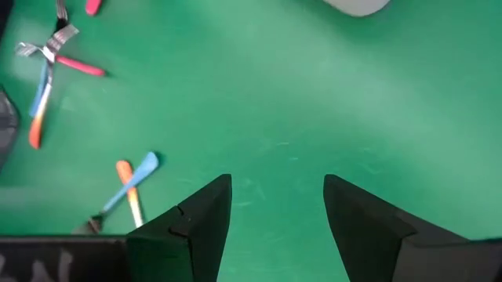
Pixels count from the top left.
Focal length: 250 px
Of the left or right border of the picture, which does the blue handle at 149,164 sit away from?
Right.
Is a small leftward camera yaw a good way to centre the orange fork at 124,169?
Yes.
